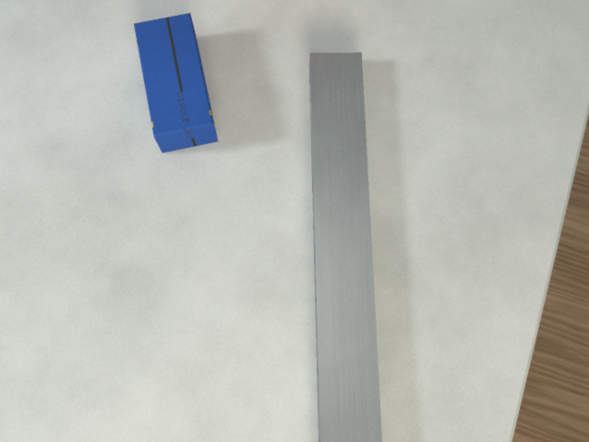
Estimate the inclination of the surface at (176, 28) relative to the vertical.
90 deg

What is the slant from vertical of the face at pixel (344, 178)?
90 deg

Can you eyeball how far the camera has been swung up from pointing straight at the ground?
16 deg

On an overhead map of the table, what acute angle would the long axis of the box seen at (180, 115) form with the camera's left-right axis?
77 deg

